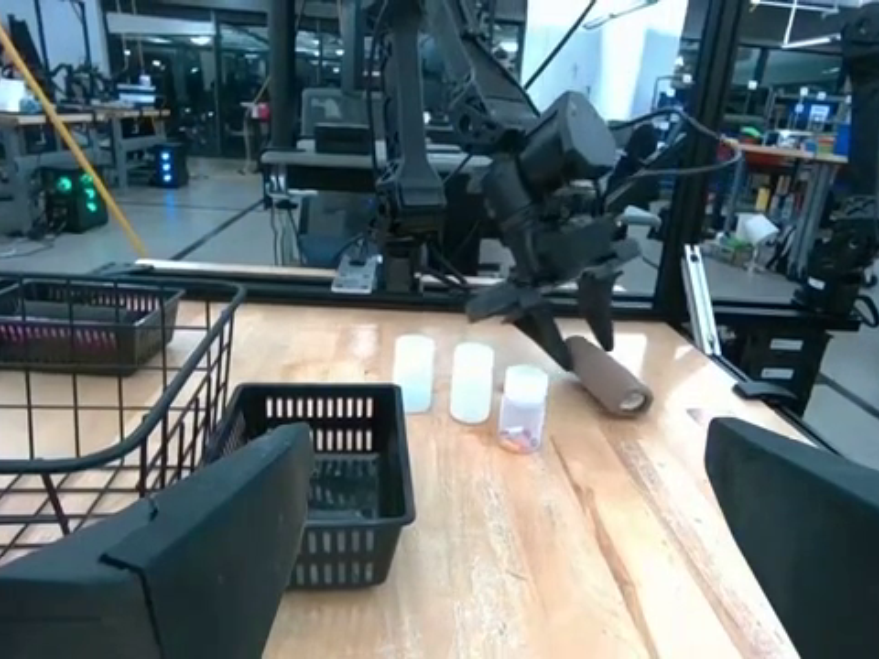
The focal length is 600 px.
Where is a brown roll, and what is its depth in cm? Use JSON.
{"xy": [603, 381], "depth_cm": 53.5}
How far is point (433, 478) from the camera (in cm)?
41.7
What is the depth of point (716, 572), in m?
0.350
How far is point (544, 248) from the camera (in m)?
0.541
